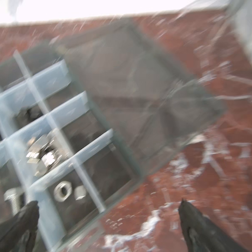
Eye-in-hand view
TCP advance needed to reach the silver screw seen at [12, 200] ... 8 centimetres
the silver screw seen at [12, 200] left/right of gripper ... Left
